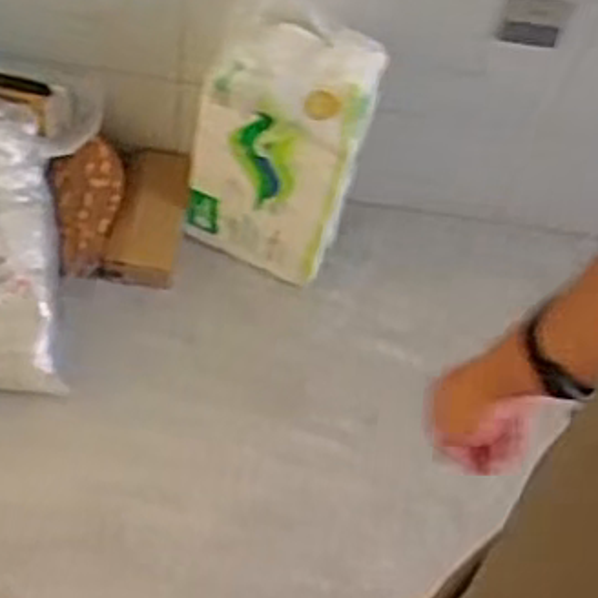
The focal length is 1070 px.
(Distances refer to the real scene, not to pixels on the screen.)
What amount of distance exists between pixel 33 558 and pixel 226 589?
0.996ft

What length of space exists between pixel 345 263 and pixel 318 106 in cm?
46.3

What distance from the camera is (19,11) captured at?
1.694m

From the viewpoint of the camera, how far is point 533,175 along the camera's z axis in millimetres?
1930

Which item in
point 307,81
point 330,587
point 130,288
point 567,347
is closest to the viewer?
point 567,347

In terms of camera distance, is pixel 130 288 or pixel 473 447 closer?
pixel 473 447

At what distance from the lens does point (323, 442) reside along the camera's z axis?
1820 millimetres

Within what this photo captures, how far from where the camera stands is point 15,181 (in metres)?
1.745

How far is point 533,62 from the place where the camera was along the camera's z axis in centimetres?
166.9

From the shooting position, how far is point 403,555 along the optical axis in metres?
1.750

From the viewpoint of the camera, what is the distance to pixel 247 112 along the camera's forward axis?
5.456 feet

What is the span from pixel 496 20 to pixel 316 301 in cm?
61.4

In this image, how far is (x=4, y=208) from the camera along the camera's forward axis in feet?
5.696

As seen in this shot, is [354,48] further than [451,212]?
No

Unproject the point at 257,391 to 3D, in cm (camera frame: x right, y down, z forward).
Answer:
(-7.2, 15.8, 185.7)

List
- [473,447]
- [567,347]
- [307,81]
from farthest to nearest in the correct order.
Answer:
[307,81] > [473,447] > [567,347]

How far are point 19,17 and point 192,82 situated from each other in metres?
0.312

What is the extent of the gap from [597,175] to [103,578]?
1.089m

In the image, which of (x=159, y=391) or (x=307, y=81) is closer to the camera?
(x=307, y=81)

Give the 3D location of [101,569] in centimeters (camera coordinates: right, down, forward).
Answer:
(-30.8, 41.9, 166.9)

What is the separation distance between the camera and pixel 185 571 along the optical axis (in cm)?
169.3

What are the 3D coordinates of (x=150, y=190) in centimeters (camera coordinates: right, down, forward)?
(-27.2, -19.9, 194.1)

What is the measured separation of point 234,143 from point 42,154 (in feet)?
1.089
